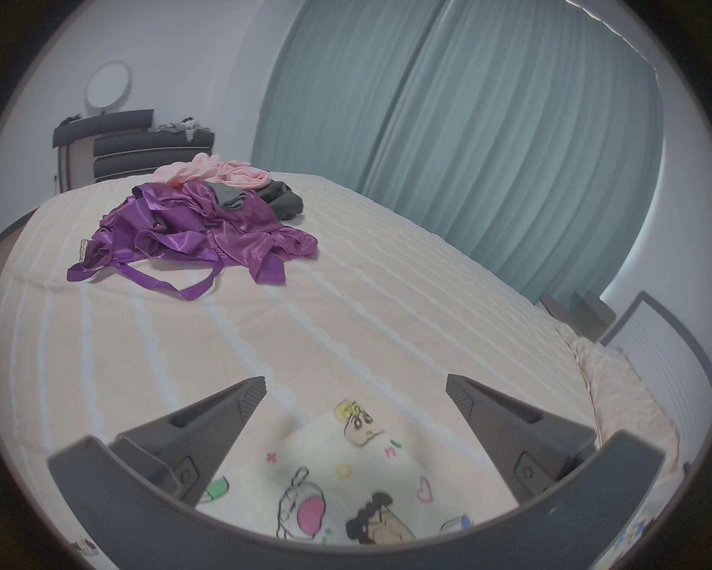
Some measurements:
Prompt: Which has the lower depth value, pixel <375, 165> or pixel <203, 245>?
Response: pixel <203, 245>

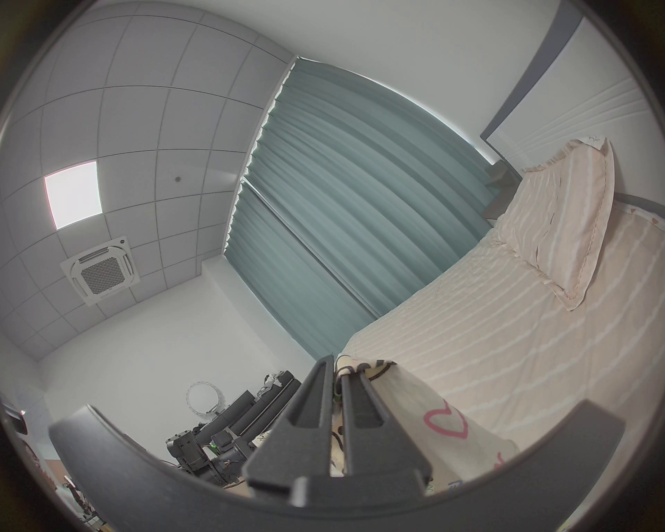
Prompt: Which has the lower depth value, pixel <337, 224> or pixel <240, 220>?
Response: pixel <337, 224>

